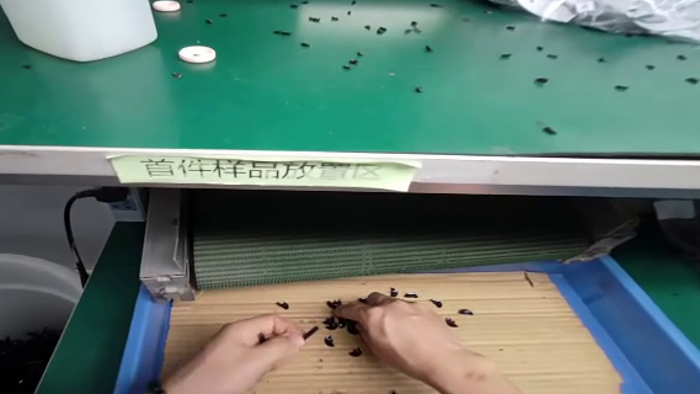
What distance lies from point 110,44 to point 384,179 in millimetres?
156

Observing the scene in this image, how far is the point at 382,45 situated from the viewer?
230 millimetres

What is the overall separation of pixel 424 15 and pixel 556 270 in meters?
0.498

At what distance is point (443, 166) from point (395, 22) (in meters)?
0.183

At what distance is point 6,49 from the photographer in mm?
168

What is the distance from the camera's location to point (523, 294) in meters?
0.570

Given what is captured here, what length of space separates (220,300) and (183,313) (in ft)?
0.156

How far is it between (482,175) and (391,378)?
1.294 ft

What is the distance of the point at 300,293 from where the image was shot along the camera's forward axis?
1.649 ft

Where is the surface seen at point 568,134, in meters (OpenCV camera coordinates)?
(0.082, -0.032, 0.168)

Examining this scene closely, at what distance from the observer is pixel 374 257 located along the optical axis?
411mm

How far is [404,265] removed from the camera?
1.407ft

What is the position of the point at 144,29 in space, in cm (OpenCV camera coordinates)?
(-10.6, -11.5, 18.2)

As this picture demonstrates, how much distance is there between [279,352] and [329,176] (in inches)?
10.29

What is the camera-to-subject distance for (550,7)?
30.0cm

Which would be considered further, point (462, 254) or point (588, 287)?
point (588, 287)

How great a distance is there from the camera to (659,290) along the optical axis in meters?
0.672

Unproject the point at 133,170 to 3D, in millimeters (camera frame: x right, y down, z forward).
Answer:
(-79, -13, 131)

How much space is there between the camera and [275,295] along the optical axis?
492 millimetres
